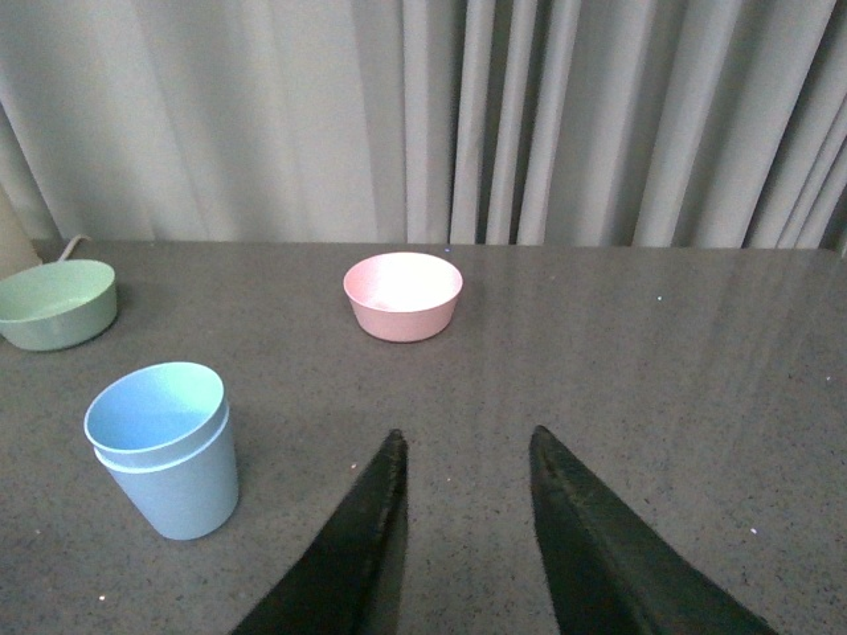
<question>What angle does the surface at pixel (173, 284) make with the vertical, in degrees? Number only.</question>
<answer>90</answer>
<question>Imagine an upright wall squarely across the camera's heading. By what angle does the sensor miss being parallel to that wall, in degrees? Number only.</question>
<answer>32</answer>
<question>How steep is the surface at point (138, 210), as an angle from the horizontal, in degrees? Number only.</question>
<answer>86</answer>
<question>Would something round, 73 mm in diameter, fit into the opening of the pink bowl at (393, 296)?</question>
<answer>Yes</answer>
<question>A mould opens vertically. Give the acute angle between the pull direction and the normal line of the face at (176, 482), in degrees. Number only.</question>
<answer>81</answer>
